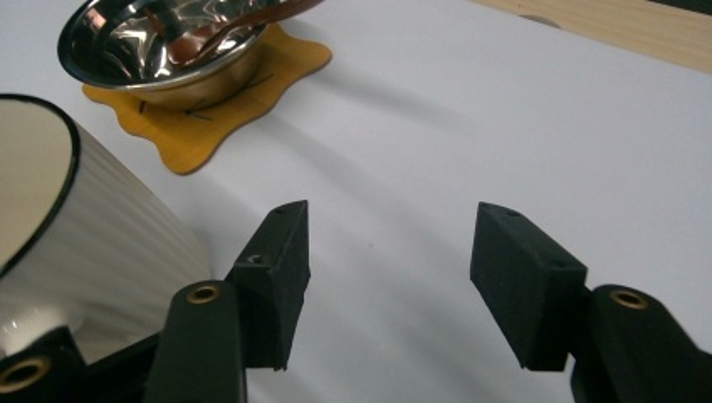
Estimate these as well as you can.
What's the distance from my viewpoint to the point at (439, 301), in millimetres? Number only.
168
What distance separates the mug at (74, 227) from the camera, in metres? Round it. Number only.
0.10
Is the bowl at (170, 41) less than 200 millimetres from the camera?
No.
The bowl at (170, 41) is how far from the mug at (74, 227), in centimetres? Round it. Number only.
22
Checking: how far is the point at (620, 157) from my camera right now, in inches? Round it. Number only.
8
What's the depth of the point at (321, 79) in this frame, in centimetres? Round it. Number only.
26
